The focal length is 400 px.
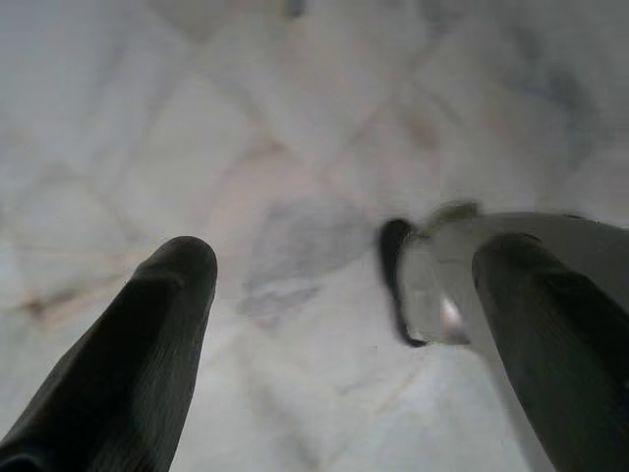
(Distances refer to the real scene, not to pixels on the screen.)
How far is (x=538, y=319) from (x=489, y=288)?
0.069 feet

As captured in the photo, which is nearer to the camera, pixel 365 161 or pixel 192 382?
pixel 192 382

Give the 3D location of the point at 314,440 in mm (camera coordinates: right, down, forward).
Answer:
(-6, 326, 638)

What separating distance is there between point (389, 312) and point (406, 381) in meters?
0.112

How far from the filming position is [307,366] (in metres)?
0.629

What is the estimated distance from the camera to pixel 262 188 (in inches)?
24.03

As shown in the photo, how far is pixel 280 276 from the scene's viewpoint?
0.621 m

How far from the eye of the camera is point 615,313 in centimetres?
6.6

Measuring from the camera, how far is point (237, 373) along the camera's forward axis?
638 millimetres

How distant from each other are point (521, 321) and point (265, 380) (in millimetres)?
608

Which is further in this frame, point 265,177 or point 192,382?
point 265,177

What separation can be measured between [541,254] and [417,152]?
0.531m

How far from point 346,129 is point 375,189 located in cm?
9.9

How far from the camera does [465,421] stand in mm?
620

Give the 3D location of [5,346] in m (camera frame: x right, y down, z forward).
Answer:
(-0.520, 0.184, 0.663)

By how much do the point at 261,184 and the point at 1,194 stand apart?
435mm

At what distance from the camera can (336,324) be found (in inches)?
24.46

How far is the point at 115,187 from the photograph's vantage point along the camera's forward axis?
0.628 m

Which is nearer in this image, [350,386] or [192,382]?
[192,382]

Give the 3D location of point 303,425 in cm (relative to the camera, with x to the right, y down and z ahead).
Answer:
(-2.4, 30.2, 63.7)

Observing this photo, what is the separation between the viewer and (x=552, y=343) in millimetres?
69
